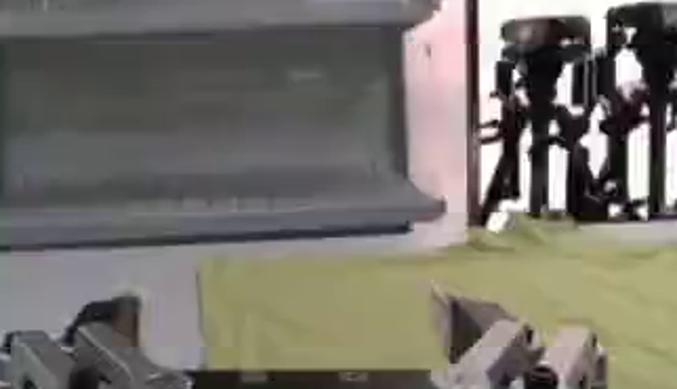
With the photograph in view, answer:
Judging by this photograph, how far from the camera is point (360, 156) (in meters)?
1.606

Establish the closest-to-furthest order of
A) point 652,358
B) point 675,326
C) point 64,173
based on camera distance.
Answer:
point 652,358, point 675,326, point 64,173

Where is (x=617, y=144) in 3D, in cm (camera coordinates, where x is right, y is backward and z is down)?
(54.3, -144.7, -10.4)

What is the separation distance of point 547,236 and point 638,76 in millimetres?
910

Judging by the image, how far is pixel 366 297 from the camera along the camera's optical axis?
0.610 meters

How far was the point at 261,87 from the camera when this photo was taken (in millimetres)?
1544

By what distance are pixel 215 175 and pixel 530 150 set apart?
66.6 cm

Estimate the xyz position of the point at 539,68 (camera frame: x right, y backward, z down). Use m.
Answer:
(0.389, -1.410, -0.251)

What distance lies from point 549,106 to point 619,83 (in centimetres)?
20.9

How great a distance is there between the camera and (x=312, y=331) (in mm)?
536

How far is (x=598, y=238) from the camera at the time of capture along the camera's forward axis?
2.569 feet

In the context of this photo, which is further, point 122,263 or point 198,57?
point 198,57

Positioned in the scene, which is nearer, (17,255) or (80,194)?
(17,255)

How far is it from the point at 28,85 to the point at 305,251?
100.9 centimetres

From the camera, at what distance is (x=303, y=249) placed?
29.78 inches

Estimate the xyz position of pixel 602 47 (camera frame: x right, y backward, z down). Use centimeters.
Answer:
(52.4, -145.3, -29.9)

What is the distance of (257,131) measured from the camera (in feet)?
5.113

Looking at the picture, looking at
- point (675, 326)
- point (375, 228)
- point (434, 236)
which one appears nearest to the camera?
point (675, 326)

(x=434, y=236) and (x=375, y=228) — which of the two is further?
(x=375, y=228)

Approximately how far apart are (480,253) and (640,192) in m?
0.898

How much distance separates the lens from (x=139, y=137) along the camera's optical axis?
1.516m

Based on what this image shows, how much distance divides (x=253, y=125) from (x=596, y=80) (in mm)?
706

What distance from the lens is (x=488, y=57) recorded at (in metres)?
1.666
